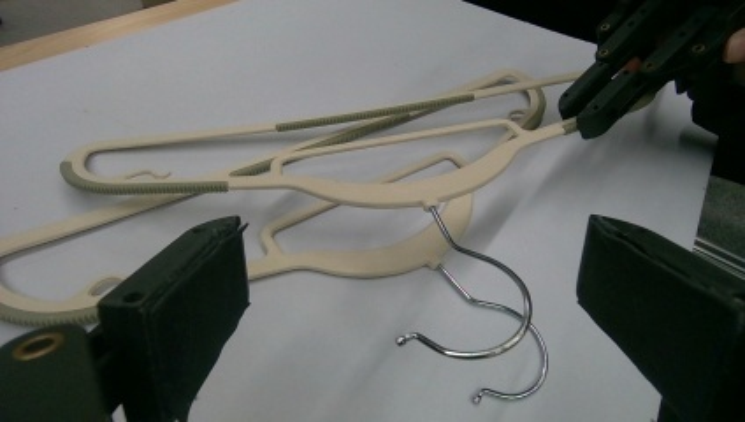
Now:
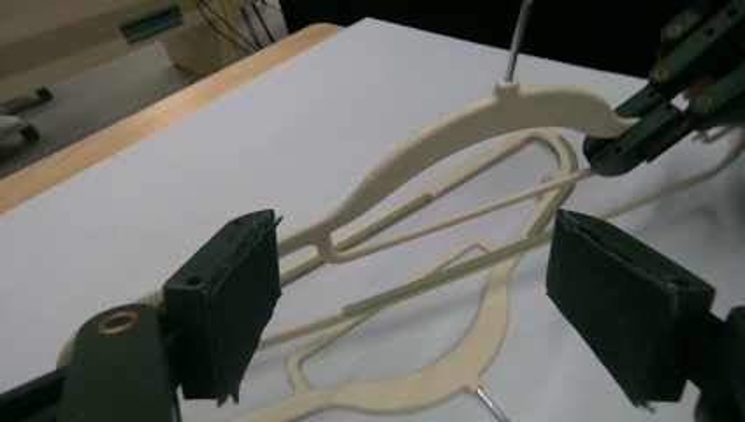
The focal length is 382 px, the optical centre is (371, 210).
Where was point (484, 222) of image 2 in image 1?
[456, 141]
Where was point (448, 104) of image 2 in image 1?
[432, 46]
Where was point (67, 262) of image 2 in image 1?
[33, 133]
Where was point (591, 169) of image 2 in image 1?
moved
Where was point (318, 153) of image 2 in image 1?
[303, 70]
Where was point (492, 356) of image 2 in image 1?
[454, 241]
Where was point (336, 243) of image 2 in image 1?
[315, 142]
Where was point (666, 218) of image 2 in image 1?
[617, 155]
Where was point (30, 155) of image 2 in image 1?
out of view
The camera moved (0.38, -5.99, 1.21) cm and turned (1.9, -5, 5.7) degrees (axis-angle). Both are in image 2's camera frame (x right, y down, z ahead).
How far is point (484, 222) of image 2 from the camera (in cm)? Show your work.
Same point in image 1: (456, 141)
Lens distortion: small
Corrected for the turn = (456, 141) rotated by (-1.9, 5, -5.7) degrees = (484, 143)
Disparity in y = 143 − 222 = -79 px
Pixels from centre = 143 − 210 = -67 px
Depth = (focal length × move down − pixels from centre × move ahead) / disparity = (382 × (-5.99) − (-67) × 1.21) / (-79) = (-2288.18 − (-81.07)) / (-79) = -2207.11 / (-79) = 27.9 cm
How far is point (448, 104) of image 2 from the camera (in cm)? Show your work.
Same point in image 1: (432, 46)
Lens distortion: small
Corrected for the turn = (432, 46) rotated by (-1.9, 5, -5.7) degrees = (449, 51)
Disparity in y = 51 − 104 = -53 px
Pixels from centre = 51 − 210 = -159 px
Depth = (focal length × move down − pixels from centre × move ahead) / disparity = (382 × (-5.99) − (-159) × 1.21) / (-53) = (-2288.18 − (-192.39)) / (-53) = -2095.79 / (-53) = 39.5 cm
